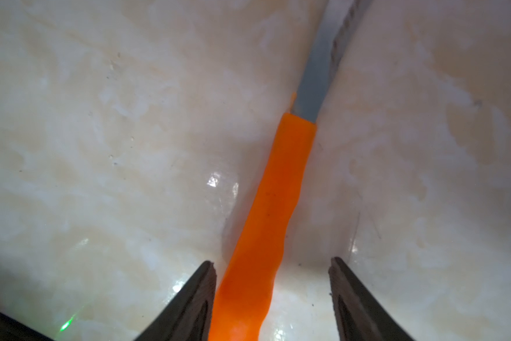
The side-to-side move that centers the gripper on the orange sickle @ (288,157) is 6 millimetres to the right.
Along where the gripper points, the separation between its tips and the orange sickle @ (288,157) is 15 millimetres.
